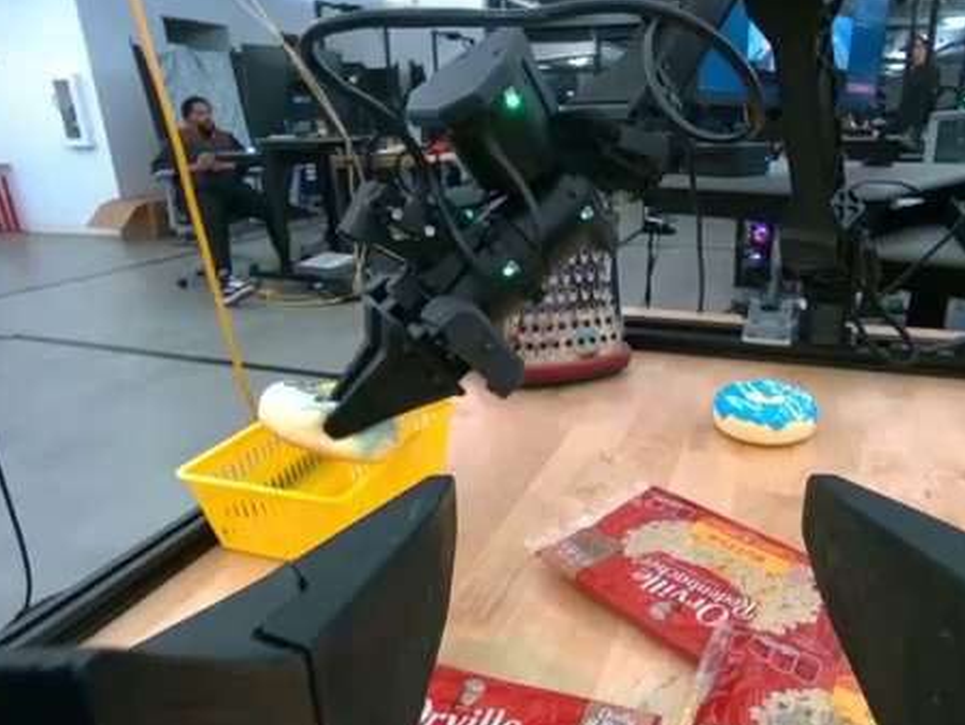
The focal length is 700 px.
### What is the remaining forward travel for the fingers to reach the yellow basket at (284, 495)? (in cm) Leave out the unit.
22.9

### My fingers vs the yellow basket: how far apart, left to right? (in cm) Leave out the unit. Use signs: + is right.
-16.0

